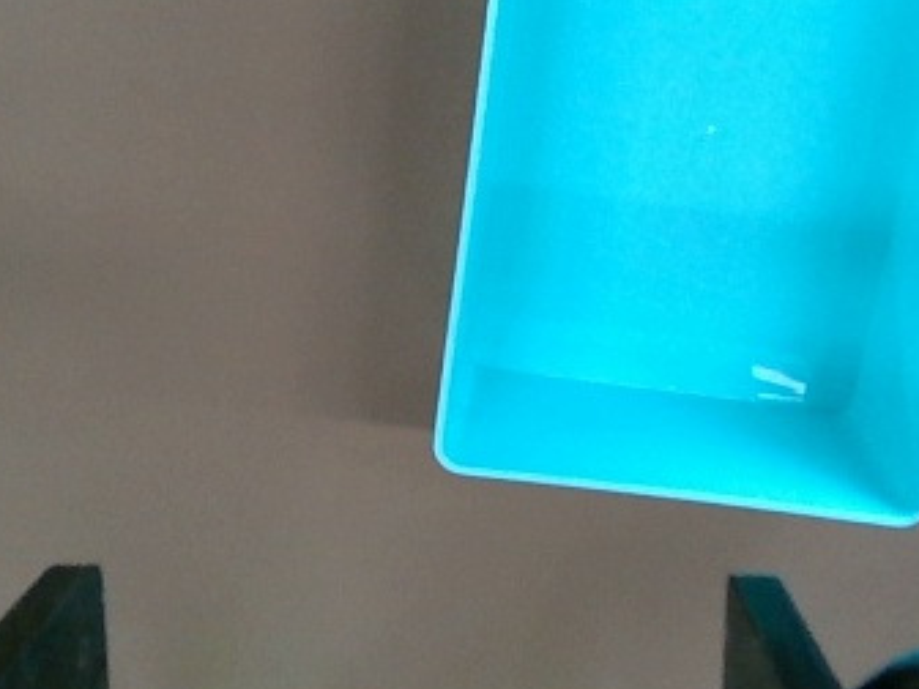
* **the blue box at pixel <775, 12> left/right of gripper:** right
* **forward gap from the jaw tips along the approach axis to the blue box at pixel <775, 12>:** 39 centimeters
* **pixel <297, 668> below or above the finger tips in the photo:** below
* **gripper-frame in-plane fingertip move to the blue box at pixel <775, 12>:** right 16 centimeters, up 12 centimeters
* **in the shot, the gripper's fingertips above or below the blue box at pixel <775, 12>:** below
